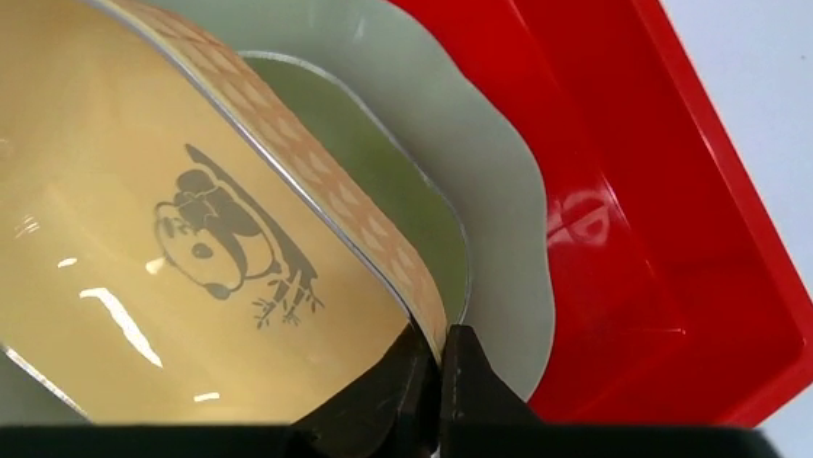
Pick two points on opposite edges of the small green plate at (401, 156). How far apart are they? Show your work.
Actual size ≈ 11.0 cm
Opposite edges: (292, 61), (467, 284)
Size in the image = √((467 − 292)² + (284 − 61)²) = 283 px
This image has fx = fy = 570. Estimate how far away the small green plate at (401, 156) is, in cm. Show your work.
Distance = focal length × actual size ÷ size in the image = 570 × 11.0 ÷ 283 = 22.2 cm
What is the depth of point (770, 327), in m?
0.26
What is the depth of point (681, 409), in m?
0.26
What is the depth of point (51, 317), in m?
0.16
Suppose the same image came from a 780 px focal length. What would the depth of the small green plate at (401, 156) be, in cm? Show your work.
Distance = focal length × actual size ÷ size in the image = 780 × 11.0 ÷ 283 = 30.3 cm
